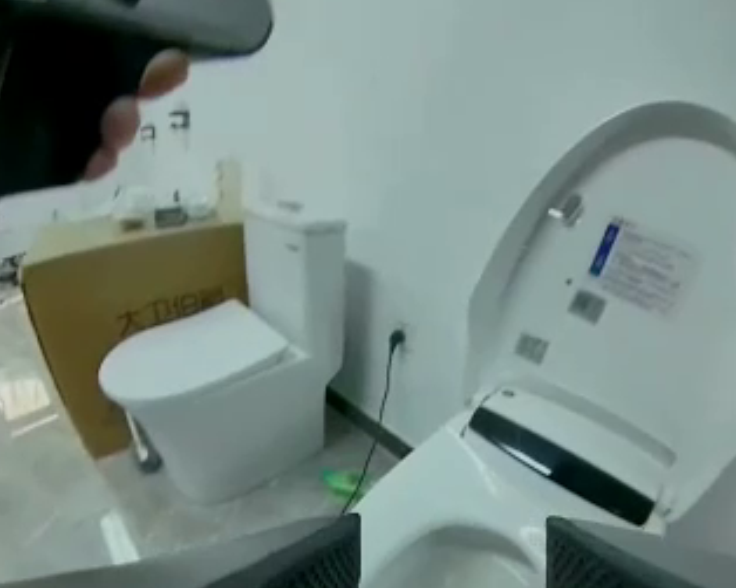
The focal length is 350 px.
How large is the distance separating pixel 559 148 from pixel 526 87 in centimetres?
13.5

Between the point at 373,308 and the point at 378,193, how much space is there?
1.022 feet

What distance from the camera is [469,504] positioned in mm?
448

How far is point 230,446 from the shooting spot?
0.829m

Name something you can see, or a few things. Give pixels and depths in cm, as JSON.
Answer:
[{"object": "toilet seat", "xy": [636, 261], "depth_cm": 40.1}]

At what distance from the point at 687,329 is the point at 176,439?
100.2cm

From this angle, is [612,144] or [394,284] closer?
[612,144]

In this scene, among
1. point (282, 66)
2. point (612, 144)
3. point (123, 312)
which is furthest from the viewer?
point (282, 66)

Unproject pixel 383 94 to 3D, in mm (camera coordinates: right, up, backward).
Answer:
(21, 489, -839)

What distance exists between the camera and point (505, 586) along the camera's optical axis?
0.453 m

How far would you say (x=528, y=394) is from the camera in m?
0.513

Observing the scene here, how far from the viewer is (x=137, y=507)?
0.830m

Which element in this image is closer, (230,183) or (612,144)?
(612,144)

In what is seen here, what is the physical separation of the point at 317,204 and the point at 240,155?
595 millimetres

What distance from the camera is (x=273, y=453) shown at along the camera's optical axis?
93.4 centimetres

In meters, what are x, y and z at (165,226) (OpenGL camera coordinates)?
(-0.741, 0.257, -1.274)

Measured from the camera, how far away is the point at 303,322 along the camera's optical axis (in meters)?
0.897

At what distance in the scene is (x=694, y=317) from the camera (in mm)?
339
